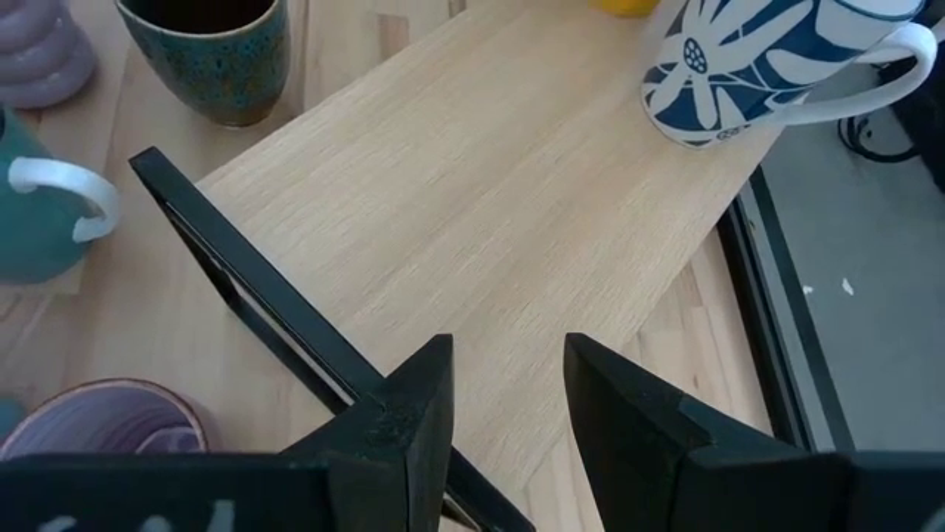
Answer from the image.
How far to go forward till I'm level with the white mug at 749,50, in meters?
The approach depth from the fingertips to the white mug at 749,50 is about 0.152m.

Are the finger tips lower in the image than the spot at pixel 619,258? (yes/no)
Yes.

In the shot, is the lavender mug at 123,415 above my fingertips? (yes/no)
No.

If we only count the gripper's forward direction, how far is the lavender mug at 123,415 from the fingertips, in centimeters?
Ignoring sideways offset, the lavender mug at 123,415 is ahead of the fingertips along the gripper's axis by 11.2cm.

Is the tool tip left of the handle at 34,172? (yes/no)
No.

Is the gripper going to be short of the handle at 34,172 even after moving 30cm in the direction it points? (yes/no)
No.

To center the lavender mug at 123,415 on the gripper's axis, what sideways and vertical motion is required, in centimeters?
The in-plane displacement from the gripper axis to the lavender mug at 123,415 amounts to 19.4cm to the left and 10.5cm down.

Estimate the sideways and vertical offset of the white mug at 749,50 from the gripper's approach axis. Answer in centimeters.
Aligning the claw with the white mug at 749,50 in the gripper's own frame takes 12.2cm to the right and 7.3cm up.

